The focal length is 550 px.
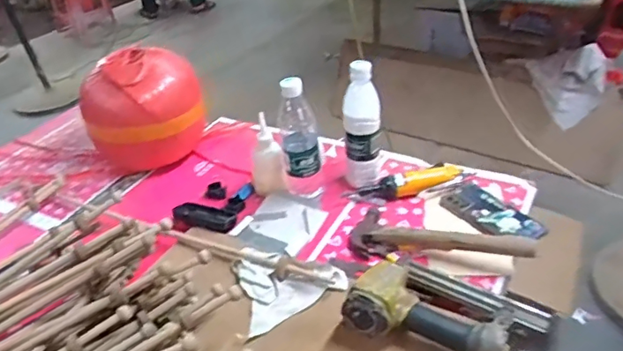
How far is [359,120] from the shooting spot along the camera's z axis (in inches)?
33.66

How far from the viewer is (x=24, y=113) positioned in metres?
2.423

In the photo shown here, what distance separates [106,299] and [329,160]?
0.495m

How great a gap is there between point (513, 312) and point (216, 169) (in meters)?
0.586

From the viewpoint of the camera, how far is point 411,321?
65.9cm

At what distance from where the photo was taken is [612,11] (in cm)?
190.9

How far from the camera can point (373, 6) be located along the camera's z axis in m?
2.002

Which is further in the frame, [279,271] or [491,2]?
[491,2]

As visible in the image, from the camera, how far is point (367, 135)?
2.850 feet

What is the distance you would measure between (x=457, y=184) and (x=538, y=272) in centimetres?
57.5

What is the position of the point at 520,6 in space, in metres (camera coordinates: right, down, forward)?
(0.676, -0.547, 1.766)

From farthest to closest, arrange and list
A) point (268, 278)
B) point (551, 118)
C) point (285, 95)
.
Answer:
point (551, 118)
point (285, 95)
point (268, 278)

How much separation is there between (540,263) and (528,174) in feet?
1.602

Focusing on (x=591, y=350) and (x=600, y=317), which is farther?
(x=600, y=317)

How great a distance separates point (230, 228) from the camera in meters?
0.878

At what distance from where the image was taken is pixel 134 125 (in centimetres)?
95.3

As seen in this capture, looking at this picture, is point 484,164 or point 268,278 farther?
point 484,164

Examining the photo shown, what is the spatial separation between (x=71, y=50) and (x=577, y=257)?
2184mm

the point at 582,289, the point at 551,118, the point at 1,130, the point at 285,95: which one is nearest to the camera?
the point at 285,95

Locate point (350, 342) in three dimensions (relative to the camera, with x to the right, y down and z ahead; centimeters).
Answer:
(4.8, 20.5, 66.8)

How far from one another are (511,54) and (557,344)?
1.138 m

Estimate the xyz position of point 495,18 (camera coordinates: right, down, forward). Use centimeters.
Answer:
(64.4, -54.9, 191.1)

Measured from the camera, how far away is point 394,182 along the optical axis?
2.942 ft
